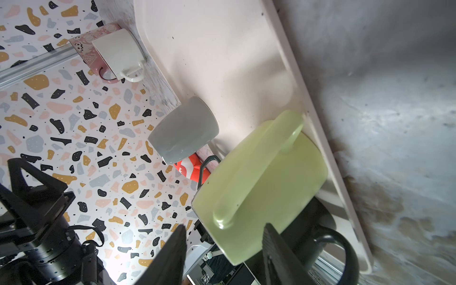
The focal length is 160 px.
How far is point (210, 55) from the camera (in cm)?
17.3
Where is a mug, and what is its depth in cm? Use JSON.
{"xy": [117, 48], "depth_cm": 35.2}
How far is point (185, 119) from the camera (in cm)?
25.0
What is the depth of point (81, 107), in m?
0.65
